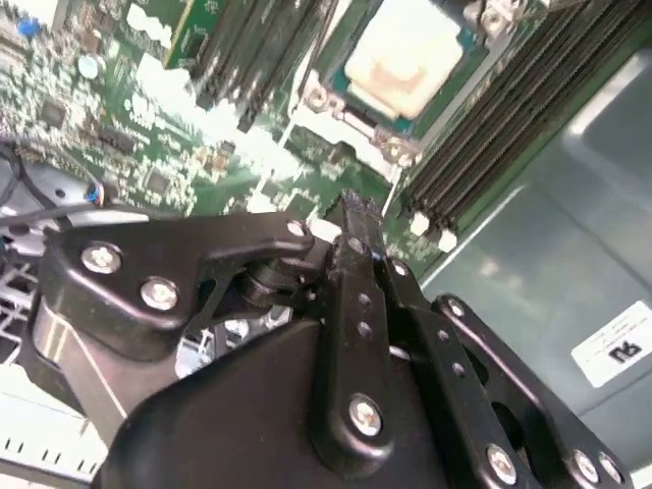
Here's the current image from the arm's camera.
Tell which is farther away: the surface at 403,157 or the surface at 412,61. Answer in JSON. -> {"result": "surface at 403,157"}
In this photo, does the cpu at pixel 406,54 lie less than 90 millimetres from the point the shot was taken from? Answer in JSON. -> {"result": false}
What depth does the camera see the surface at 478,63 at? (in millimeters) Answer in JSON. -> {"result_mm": 188}
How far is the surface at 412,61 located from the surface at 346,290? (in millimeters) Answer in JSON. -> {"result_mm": 133}
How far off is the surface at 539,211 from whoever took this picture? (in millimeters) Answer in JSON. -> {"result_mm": 197}
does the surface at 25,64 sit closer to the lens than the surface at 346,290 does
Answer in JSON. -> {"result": false}
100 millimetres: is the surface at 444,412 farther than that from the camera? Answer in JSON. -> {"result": false}
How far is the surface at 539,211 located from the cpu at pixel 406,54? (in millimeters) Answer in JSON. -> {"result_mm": 99}
